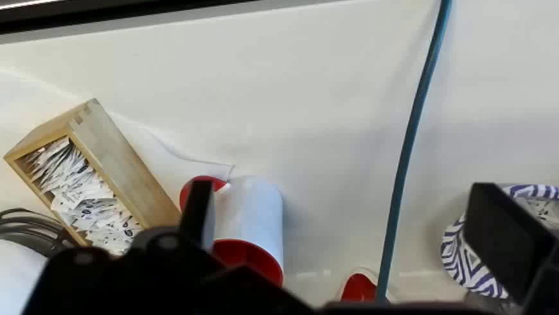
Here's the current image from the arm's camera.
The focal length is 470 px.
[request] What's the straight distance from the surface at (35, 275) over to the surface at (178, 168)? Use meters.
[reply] approx 0.213 m
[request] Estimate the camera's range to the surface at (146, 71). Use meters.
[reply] Approximately 0.453 m.
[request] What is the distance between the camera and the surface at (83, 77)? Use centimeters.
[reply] Estimated at 46.2 cm.
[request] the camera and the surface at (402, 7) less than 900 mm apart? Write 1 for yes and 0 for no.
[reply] 1
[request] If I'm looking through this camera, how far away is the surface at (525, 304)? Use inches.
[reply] Maybe 3.6 in.
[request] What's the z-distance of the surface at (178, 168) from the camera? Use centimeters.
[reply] Roughly 51.0 cm.
